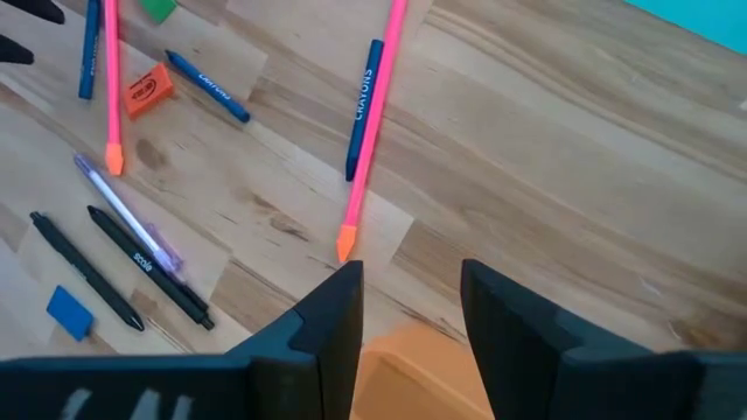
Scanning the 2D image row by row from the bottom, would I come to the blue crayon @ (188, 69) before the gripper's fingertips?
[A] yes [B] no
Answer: [B] no
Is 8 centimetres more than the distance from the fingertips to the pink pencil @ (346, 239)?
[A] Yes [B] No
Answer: [B] No
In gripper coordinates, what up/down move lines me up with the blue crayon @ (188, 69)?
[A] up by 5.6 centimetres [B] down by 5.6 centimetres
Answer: [A] up by 5.6 centimetres
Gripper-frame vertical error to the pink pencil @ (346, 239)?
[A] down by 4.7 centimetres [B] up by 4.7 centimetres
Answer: [A] down by 4.7 centimetres
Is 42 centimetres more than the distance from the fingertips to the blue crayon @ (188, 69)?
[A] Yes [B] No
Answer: [A] Yes
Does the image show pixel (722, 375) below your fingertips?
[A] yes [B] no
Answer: [A] yes
